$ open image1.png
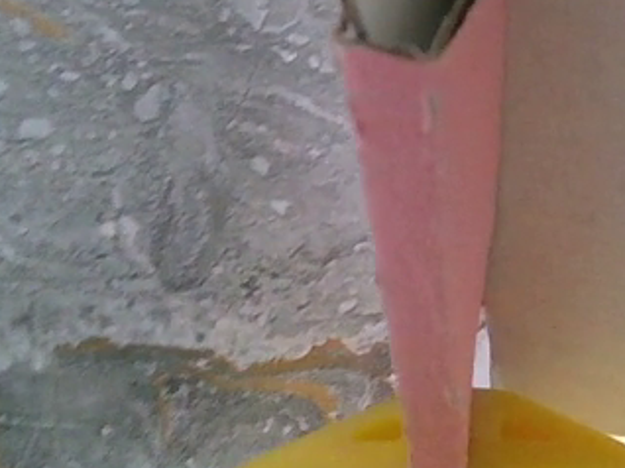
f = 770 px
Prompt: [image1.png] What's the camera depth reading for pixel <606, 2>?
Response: 11.2 centimeters

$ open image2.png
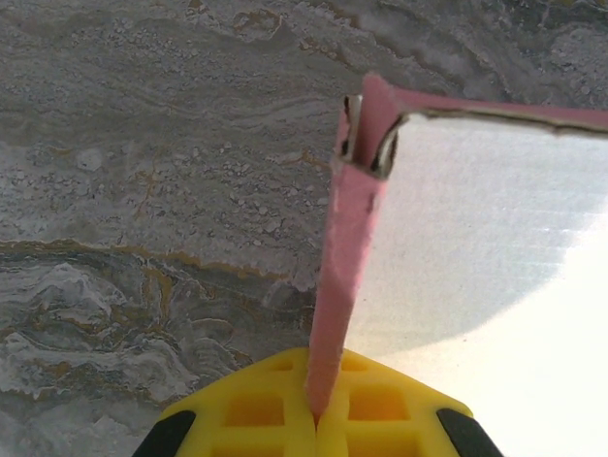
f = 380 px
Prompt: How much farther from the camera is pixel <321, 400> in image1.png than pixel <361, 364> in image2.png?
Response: 4.8 centimeters

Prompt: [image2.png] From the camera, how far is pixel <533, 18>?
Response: 17.1 centimeters

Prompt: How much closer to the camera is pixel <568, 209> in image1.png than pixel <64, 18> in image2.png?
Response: 5.0 centimeters

